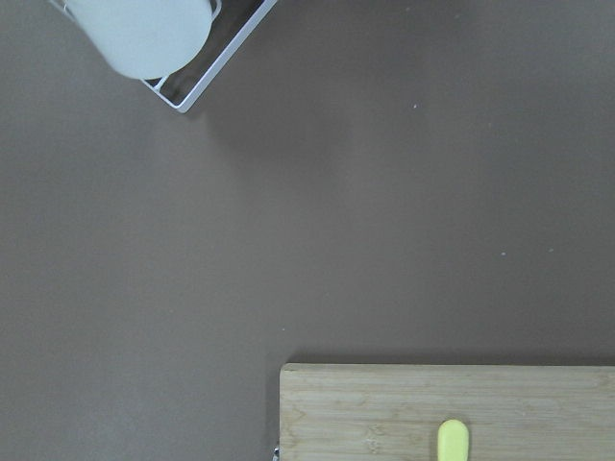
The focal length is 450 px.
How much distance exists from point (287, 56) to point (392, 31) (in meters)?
0.086

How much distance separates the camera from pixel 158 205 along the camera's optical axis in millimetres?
370

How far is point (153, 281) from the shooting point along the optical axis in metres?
0.369

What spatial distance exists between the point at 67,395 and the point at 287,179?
257mm

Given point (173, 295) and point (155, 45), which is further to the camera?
point (173, 295)

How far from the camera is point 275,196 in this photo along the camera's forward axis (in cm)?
36.3

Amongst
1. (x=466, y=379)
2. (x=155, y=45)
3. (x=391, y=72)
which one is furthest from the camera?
(x=391, y=72)

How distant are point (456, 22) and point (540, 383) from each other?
28.4cm

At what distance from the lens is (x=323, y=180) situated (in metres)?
0.360

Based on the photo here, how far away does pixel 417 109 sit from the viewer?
0.355 m

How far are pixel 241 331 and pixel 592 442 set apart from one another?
0.274 metres

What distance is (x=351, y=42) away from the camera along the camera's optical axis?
0.360m

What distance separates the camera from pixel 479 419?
32.9cm

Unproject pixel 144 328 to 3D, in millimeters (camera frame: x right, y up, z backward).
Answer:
(-135, -79, -369)

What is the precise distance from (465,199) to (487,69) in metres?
0.104

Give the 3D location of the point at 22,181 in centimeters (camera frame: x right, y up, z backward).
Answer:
(-24.3, 4.4, -38.0)

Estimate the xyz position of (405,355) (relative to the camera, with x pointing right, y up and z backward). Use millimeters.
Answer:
(76, -96, -351)

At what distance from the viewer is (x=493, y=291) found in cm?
34.7

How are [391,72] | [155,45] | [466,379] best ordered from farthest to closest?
[391,72]
[466,379]
[155,45]

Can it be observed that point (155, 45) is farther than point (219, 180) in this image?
No

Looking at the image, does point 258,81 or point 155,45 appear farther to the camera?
point 258,81

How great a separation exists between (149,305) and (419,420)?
231 mm

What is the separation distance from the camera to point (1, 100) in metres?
0.383
